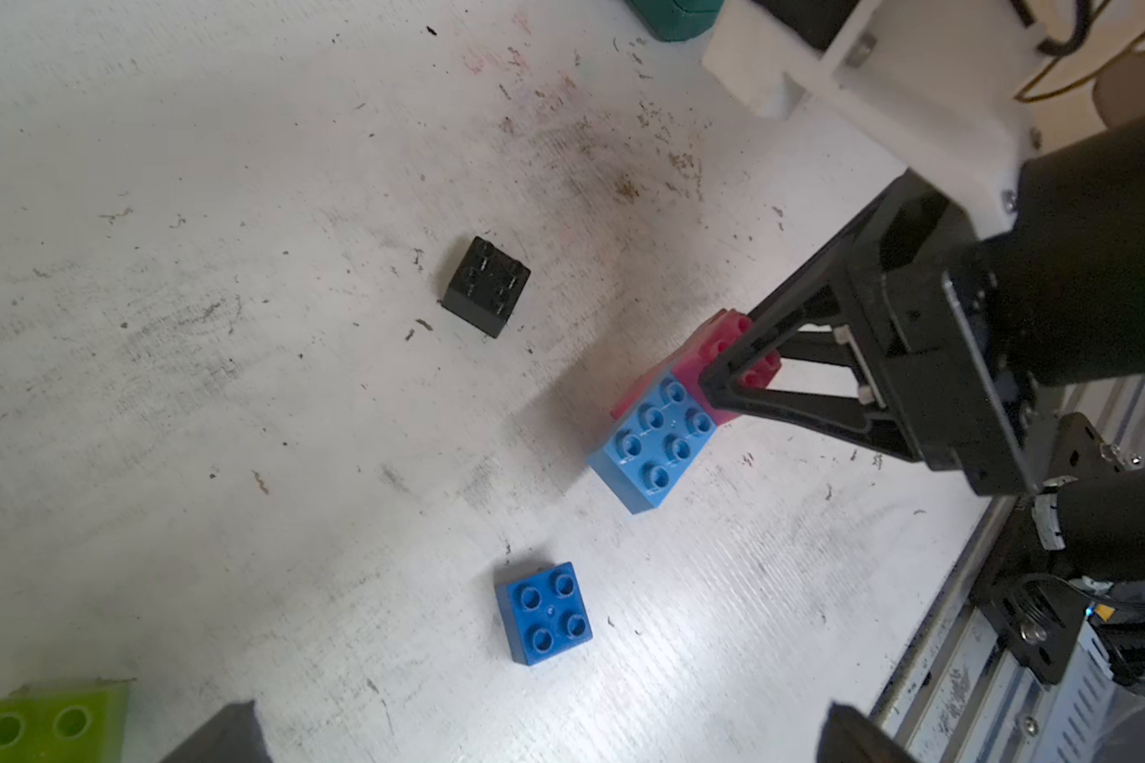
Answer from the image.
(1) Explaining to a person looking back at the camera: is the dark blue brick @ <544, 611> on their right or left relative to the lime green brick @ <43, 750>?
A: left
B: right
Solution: A
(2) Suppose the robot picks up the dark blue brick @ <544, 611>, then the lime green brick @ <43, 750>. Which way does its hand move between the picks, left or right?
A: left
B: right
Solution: A
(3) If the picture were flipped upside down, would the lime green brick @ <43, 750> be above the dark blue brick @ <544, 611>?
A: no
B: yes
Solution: B
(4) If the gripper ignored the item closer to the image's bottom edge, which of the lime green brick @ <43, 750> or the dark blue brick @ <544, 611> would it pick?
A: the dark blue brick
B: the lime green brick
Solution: A
